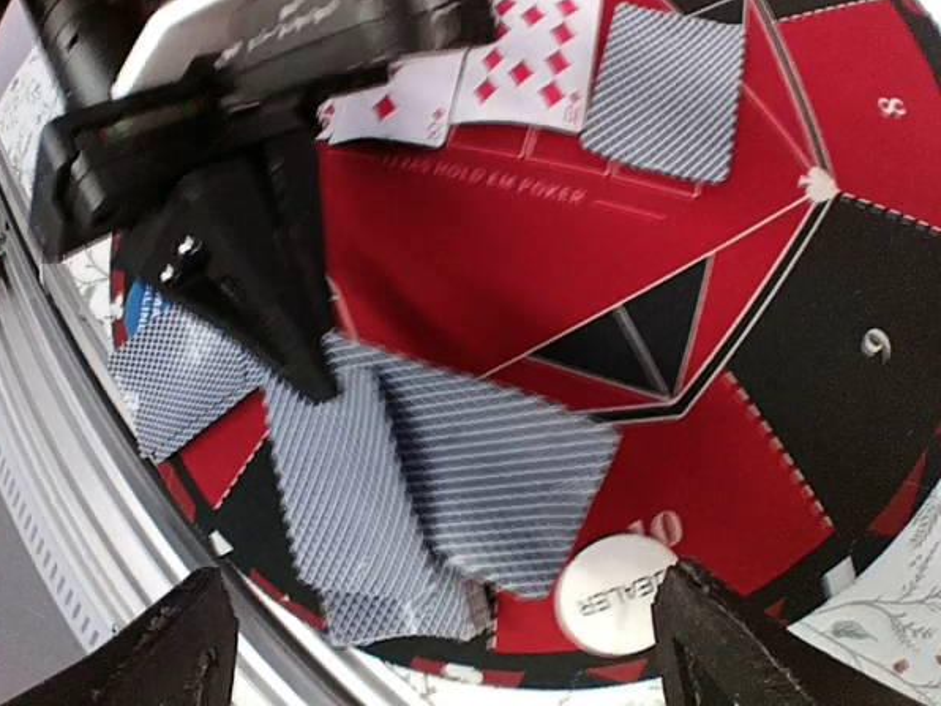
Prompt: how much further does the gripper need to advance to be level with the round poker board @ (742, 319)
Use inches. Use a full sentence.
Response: For the fingertips to be even with the round poker board @ (742, 319), the arm must advance 3.9 inches.

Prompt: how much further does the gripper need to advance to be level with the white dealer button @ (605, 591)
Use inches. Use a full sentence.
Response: For the fingertips to be even with the white dealer button @ (605, 591), the arm must advance 2.1 inches.

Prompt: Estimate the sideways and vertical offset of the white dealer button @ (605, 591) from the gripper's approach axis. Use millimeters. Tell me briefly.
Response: You'd move 59 millimeters right and 74 millimeters down.

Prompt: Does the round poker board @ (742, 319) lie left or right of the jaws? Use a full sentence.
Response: Compared with the jaws, the round poker board @ (742, 319) is off to the right.

